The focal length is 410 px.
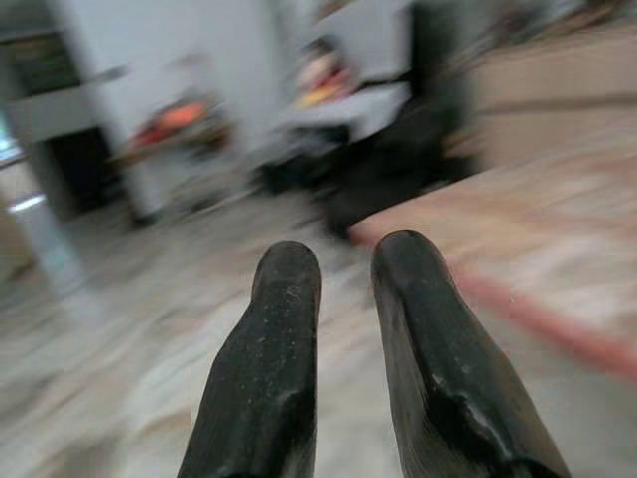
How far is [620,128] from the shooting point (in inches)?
33.50

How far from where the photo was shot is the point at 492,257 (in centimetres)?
41.3

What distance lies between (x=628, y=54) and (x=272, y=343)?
124.3 centimetres

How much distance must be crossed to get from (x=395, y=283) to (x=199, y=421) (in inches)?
1.66

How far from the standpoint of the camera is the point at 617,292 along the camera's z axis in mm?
320

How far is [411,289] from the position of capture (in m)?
0.074

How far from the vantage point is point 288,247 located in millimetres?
102

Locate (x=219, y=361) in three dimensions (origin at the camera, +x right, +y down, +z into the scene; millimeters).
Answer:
(-16, 19, 64)

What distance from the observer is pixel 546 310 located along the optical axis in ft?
1.042

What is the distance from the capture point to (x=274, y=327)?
66 mm

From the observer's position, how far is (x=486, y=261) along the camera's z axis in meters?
0.407

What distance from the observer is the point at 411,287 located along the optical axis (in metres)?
0.075

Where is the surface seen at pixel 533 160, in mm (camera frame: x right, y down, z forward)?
(448, -168, 832)

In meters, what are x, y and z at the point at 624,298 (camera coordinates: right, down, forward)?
(0.239, 0.044, 0.312)
